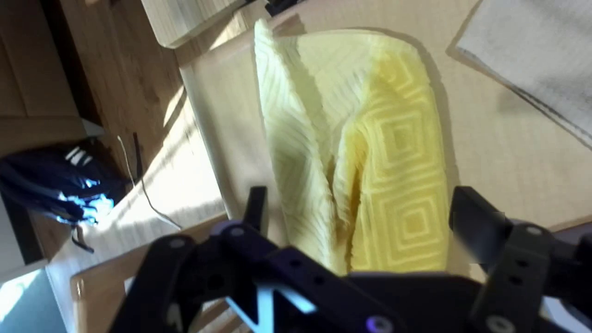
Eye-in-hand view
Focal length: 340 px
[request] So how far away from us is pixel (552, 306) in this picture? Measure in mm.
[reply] 298 mm.
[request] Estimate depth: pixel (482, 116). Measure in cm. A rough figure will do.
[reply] 31 cm.
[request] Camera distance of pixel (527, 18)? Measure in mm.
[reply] 282 mm.
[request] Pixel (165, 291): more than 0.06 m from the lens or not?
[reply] Yes.
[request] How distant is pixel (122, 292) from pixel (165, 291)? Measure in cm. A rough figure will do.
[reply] 45 cm.
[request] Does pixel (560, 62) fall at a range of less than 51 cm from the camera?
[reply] Yes.
